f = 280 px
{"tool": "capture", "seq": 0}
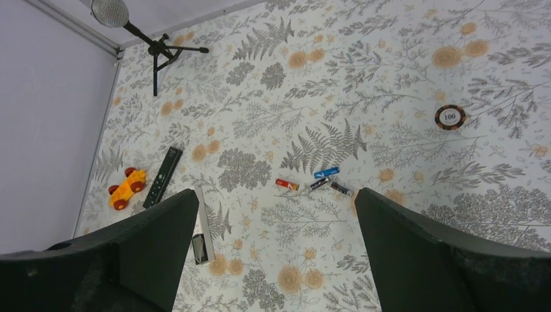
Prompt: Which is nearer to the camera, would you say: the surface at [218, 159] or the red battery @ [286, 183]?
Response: the red battery @ [286, 183]

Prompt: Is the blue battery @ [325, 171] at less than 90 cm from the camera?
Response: yep

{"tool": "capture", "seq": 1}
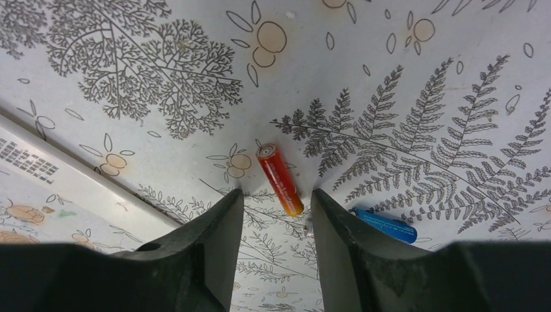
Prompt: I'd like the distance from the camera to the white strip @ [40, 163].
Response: ~13 cm

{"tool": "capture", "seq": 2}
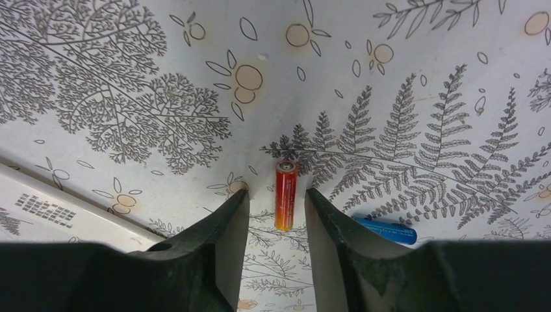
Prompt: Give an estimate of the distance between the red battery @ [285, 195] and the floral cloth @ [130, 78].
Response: ~9 cm

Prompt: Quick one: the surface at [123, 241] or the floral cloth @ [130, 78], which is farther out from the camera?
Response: the surface at [123, 241]

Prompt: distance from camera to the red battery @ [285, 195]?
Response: ~14 cm

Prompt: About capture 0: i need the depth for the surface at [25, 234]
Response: ~72 cm

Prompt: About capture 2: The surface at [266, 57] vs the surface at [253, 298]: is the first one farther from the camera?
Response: nope

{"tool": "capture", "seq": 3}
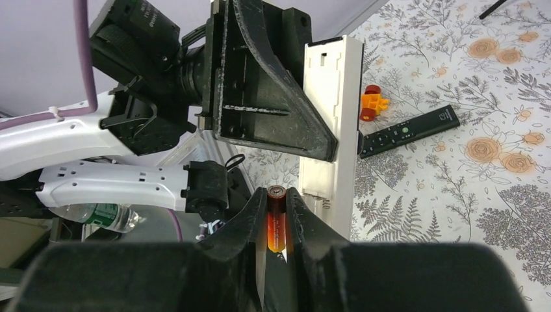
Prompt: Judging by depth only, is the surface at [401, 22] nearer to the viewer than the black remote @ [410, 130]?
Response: nope

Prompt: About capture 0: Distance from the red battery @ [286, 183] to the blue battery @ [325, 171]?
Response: ~7 cm

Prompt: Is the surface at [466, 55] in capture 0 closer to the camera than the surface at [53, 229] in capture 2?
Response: nope

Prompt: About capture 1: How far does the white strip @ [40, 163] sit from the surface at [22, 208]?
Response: ~5 cm

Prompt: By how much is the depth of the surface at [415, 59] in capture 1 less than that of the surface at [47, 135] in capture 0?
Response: 67 cm

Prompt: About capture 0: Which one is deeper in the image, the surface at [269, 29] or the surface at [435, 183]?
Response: the surface at [269, 29]

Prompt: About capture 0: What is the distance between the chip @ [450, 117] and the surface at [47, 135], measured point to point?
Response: ~96 cm

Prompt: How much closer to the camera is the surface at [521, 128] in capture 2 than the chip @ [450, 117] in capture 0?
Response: 28 cm

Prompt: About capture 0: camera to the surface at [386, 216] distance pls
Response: ~11 cm

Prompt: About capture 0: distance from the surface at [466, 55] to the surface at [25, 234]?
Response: ~105 cm

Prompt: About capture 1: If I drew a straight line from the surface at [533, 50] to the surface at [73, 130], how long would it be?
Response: ~19 cm

